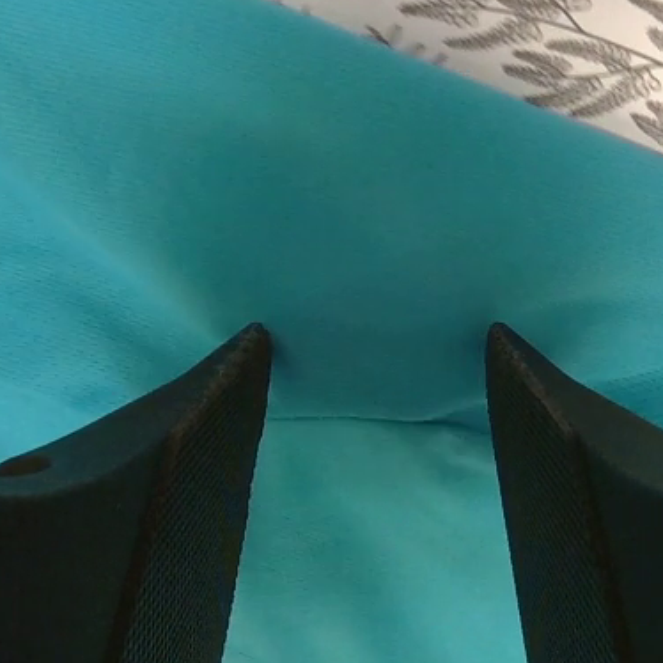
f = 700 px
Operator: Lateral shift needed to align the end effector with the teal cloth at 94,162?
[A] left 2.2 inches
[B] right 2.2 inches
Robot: A
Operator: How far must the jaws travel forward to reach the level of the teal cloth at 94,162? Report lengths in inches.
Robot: 0.9 inches
